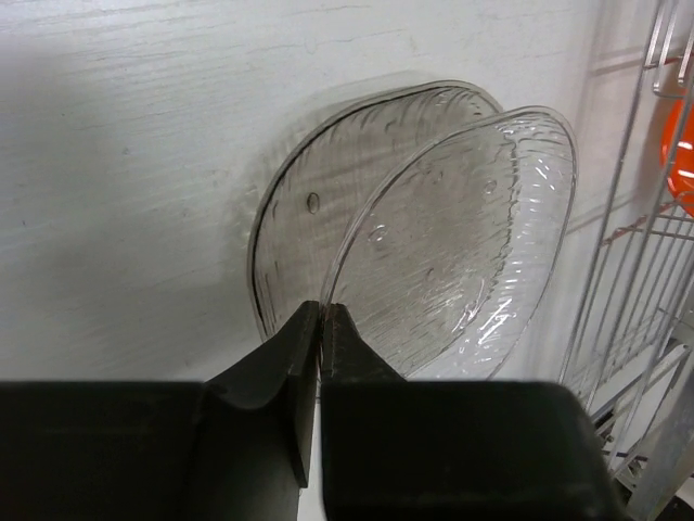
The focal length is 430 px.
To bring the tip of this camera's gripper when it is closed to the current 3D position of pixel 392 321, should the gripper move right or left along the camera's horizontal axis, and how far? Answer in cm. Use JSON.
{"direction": "right", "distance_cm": 3.2}

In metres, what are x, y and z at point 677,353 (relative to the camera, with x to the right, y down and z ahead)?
(0.541, 0.142, 0.674)

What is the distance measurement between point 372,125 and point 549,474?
0.162 m

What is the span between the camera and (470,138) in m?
0.200

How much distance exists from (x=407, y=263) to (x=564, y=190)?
0.464ft

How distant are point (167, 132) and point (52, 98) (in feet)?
0.100

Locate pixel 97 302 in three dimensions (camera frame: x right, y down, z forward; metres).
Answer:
(-0.081, 0.013, 0.142)

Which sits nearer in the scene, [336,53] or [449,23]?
[336,53]

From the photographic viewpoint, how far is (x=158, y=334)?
0.159 metres

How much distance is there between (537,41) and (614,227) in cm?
20.5

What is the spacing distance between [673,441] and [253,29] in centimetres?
32.9

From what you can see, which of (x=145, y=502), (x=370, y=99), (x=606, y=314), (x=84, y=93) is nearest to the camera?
(x=145, y=502)

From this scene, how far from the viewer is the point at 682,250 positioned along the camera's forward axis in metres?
0.466

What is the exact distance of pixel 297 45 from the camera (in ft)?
0.472

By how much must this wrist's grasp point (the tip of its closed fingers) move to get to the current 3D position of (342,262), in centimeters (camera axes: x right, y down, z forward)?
(0.7, -1.8, 3.5)

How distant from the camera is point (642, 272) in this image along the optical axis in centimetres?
42.5

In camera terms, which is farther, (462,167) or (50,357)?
(462,167)

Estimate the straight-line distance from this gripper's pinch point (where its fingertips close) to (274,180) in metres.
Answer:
0.053

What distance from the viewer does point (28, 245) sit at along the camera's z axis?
0.407 ft

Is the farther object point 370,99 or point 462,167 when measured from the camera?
point 462,167

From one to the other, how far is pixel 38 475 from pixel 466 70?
20.6cm

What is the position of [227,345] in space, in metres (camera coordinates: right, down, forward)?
(-0.047, 0.034, 0.179)

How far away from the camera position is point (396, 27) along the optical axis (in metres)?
0.162

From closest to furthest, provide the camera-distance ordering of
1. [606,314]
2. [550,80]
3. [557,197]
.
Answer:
[550,80] < [557,197] < [606,314]

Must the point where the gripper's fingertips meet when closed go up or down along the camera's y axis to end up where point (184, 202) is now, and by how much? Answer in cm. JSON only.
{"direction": "up", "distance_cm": 3.8}

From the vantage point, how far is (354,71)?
0.524ft

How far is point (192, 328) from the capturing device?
166mm
